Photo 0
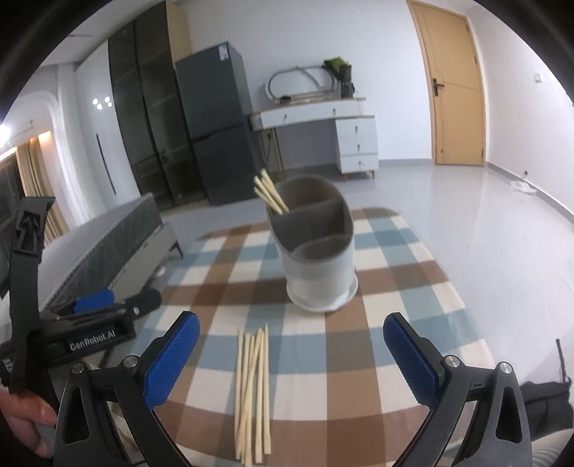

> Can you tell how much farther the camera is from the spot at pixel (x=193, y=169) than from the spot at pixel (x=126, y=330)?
Around 162.7cm
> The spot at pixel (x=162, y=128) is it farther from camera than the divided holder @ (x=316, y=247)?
Yes
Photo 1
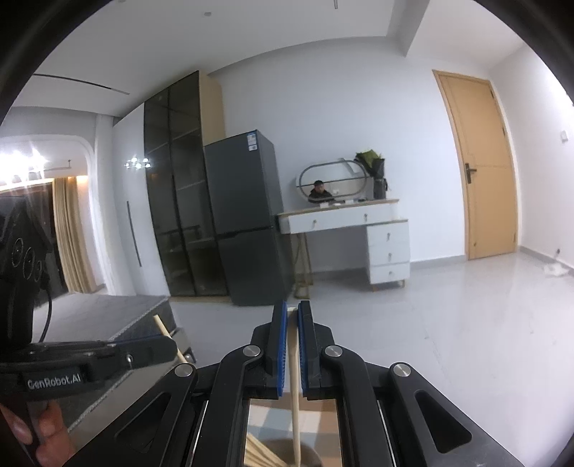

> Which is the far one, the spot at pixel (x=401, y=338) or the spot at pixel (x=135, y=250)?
The spot at pixel (x=135, y=250)
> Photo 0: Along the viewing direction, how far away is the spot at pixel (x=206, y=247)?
Around 55.2cm
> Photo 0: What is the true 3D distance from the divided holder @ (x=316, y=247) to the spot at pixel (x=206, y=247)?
Around 37.2cm
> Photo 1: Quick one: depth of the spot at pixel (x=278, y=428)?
Around 36.3cm
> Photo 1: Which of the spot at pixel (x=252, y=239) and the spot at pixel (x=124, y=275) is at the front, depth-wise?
The spot at pixel (x=252, y=239)
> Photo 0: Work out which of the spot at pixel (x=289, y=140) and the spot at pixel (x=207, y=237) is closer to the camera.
The spot at pixel (x=207, y=237)
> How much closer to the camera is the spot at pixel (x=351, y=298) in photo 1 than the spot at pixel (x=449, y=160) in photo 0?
30.9cm
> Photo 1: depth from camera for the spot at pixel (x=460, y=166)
Around 162.9cm
